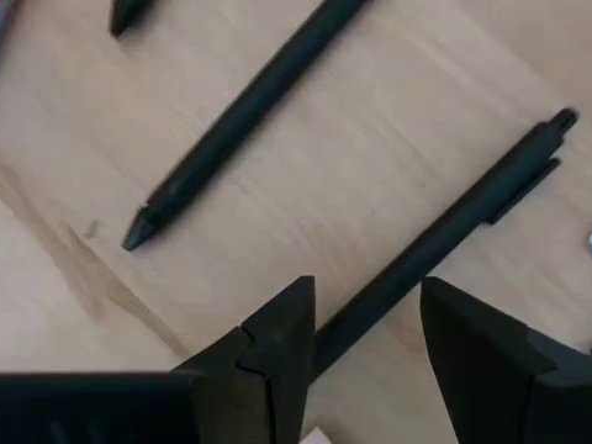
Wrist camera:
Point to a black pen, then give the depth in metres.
450,234, 0.12 meters
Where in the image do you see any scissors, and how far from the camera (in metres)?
This photo doesn't show any scissors.
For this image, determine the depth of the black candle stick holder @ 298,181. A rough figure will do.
I can't answer that: there isn't a black candle stick holder in the photo.
